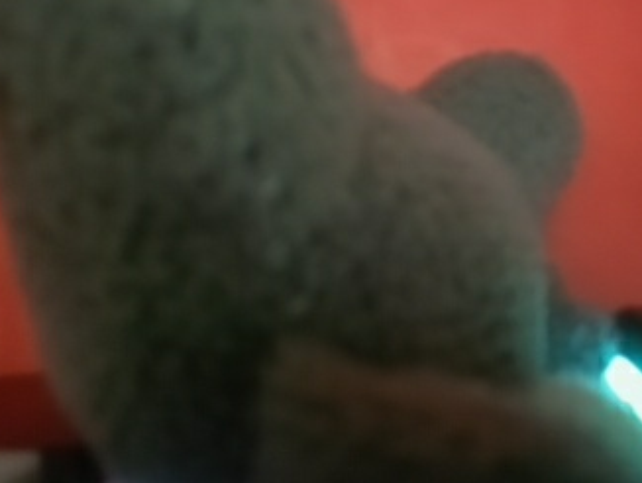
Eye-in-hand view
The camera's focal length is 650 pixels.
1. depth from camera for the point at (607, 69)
It's about 0.080 metres away.
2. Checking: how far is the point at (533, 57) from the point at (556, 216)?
roughly 0.021 metres
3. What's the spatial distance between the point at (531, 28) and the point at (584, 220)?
Approximately 0.027 metres.
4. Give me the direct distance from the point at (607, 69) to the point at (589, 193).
Looks like 0.017 metres.
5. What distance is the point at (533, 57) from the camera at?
Depth: 0.081 metres.
